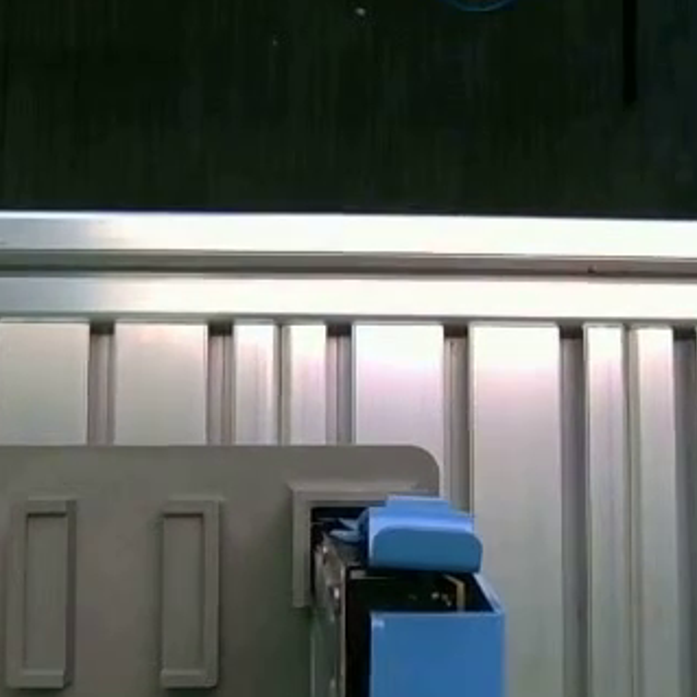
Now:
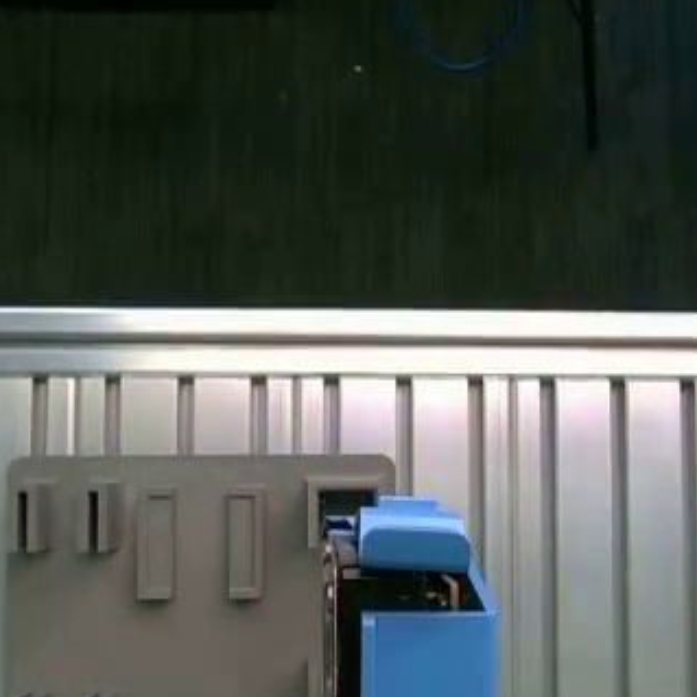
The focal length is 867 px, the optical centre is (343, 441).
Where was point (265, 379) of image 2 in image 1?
[231, 324]
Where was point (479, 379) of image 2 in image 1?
[568, 327]
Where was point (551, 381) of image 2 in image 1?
[682, 331]
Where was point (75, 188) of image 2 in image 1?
[33, 147]
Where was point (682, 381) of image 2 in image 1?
out of view
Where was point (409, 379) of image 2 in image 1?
[457, 327]
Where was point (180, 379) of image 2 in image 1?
[93, 324]
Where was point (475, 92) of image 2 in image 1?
[495, 39]
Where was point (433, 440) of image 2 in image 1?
[496, 424]
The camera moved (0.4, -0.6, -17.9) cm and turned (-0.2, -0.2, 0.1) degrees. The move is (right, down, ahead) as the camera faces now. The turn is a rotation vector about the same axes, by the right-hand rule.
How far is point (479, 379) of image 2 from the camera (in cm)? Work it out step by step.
In image 1: (568, 327)
Lens distortion: small
Corrected for the turn = (568, 327) rotated by (0.2, 0.2, -0.1) degrees = (571, 323)
Disparity in x = 571 − 479 = 92 px
Pixels from centre = 571 − 343 = 228 px
Depth = (focal length × move right − pixels from centre × move ahead) ÷ disparity = (867 × 0.4 − 228 × (-17.9)) ÷ 92 = (346.8 − (-4081.2)) ÷ 92 = 4428 ÷ 92 = 48.1 cm
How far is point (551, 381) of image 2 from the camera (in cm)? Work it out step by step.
In image 1: (682, 331)
Lens distortion: small
Corrected for the turn = (682, 331) rotated by (0.2, 0.2, -0.1) degrees = (685, 327)
Disparity in x = 685 − 551 = 134 px
Pixels from centre = 685 − 343 = 342 px
Depth = (focal length × move right − pixels from centre × move ahead) ÷ disparity = (867 × 0.4 − 342 × (-17.9)) ÷ 134 = (346.8 − (-6121.8)) ÷ 134 = 6468.6 ÷ 134 = 48.3 cm
